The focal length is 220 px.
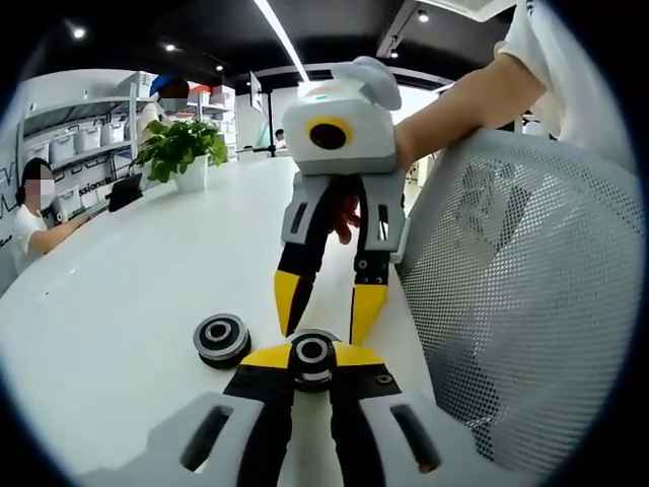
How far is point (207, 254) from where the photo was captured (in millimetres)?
270

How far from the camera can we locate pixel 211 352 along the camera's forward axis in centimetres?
11.6

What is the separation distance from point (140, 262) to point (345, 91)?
1.144 ft

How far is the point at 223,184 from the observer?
737 millimetres

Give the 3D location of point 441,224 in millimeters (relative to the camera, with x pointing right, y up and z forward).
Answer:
(135, 25, 212)

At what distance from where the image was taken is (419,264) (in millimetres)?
226

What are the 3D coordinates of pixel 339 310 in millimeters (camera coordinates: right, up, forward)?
(16, -55, 180)

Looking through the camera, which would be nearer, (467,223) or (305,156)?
(305,156)

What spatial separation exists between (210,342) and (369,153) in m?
0.165

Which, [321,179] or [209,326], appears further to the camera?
[321,179]

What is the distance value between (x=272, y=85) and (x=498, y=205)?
20.121 feet

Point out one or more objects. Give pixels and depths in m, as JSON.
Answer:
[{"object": "potted plant", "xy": [181, 153], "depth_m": 0.581}]

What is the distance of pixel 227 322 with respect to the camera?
0.140m

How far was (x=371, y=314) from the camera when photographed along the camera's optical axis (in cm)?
12.5

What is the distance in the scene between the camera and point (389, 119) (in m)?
0.124

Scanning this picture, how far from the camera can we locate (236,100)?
4.493 metres

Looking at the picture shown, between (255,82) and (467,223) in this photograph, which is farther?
(255,82)

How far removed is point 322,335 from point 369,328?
0.105ft
